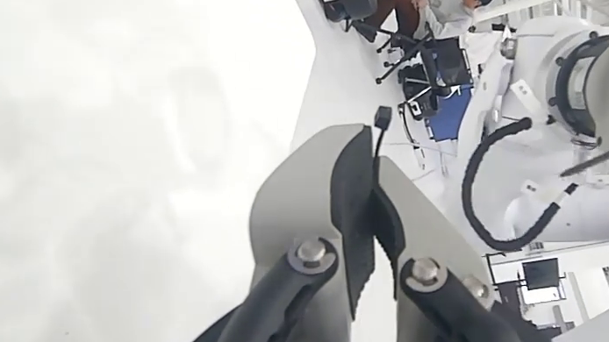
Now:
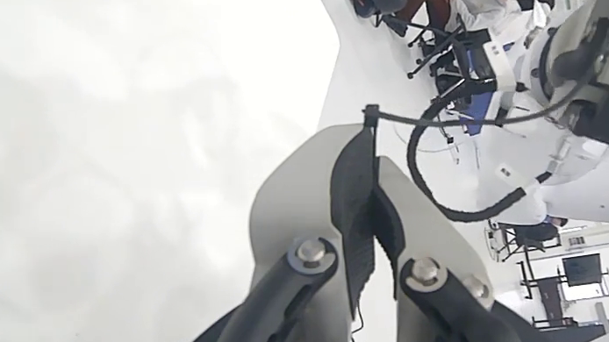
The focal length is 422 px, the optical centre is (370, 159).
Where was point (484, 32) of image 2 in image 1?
[454, 40]
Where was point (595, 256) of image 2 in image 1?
[553, 260]
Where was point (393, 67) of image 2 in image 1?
[362, 71]
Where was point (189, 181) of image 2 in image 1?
[173, 183]
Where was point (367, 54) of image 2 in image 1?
[337, 59]
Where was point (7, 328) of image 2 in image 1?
[0, 326]
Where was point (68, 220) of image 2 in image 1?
[58, 220]
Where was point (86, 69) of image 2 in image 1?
[76, 71]
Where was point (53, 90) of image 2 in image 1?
[45, 91]
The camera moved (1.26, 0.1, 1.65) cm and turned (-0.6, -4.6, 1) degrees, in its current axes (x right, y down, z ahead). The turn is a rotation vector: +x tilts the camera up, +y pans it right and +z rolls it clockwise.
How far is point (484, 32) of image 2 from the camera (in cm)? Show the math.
Match in image 1: (454, 40)
Lens distortion: small
With the camera's turn undone = (454, 40) rotated by (0.6, 4.6, -1) degrees = (488, 31)
Parallax in x = 488 − 484 = 4 px, too small to triangulate
Estimated depth ≈ 338.3 cm
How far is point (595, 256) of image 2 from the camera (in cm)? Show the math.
Match in image 1: (553, 260)
Lens distortion: small
With the camera's turn undone = (553, 260) rotated by (0.6, 4.6, -1) degrees = (596, 256)
Parallax in x = 596 − 595 = 1 px, too small to triangulate
Estimated depth ≈ 512.3 cm
